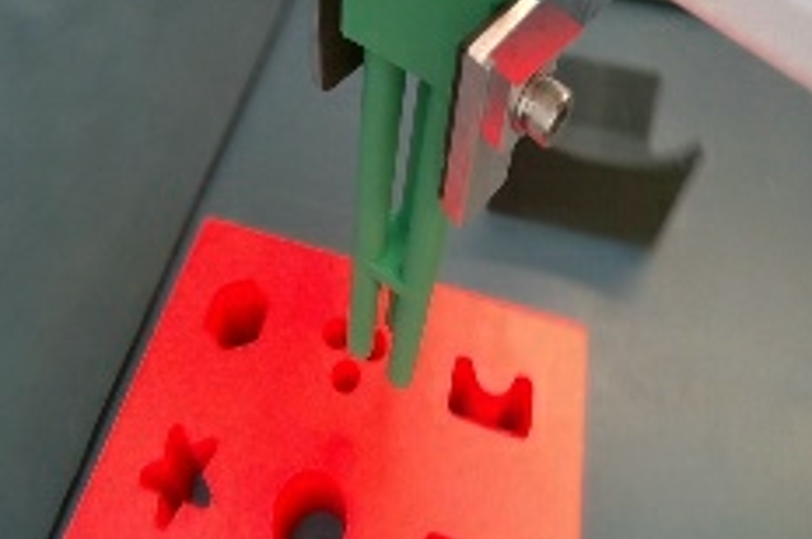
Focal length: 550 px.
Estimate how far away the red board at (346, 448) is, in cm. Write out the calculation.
True size ≈ 23.6 cm
Edges: (106, 448), (582, 448)
Apparent size = 582 - 106 = 476 px
Distance = focal length × true size / apparent size = 550 × 23.6 / 476 = 27.3 cm
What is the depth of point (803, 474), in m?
0.313
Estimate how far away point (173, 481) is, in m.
0.283
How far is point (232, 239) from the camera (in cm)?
33.1
